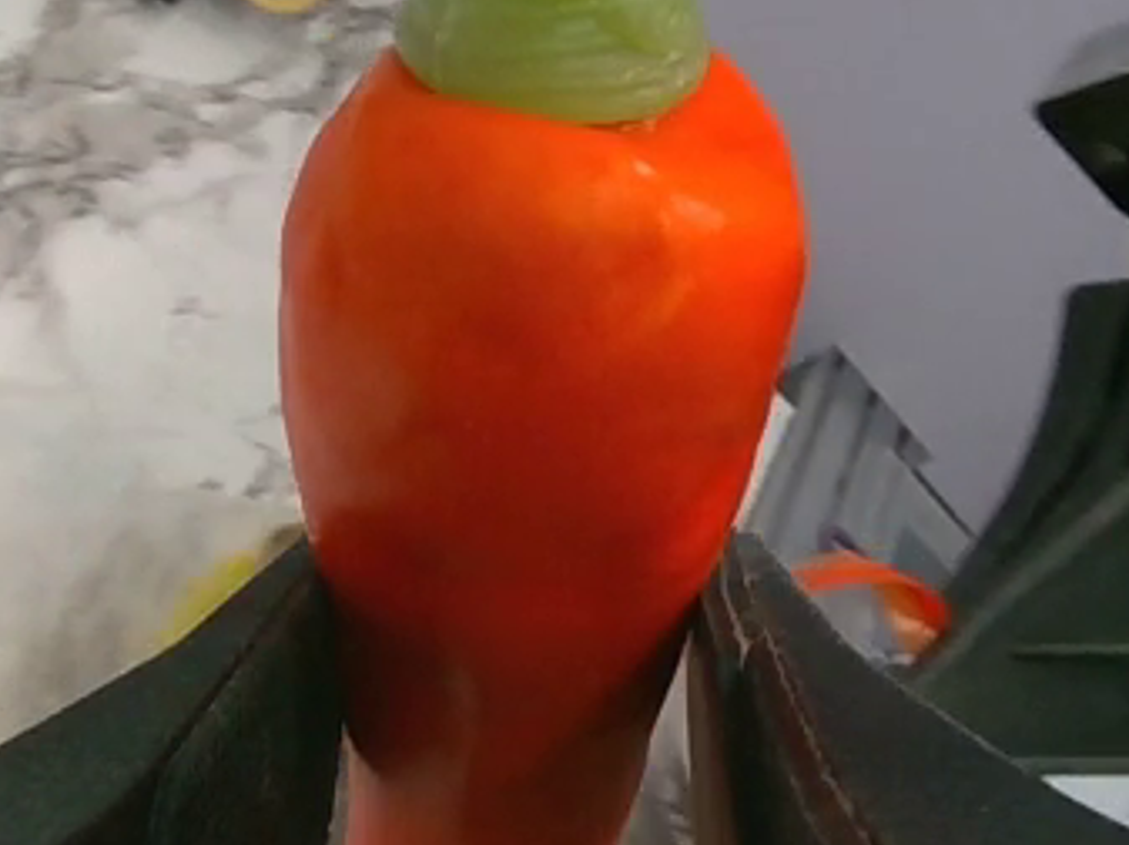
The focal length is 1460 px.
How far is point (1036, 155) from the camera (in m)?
0.71
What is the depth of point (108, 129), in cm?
52.8
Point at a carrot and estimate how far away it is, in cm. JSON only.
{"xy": [541, 236], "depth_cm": 9.8}
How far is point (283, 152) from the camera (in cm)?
58.6
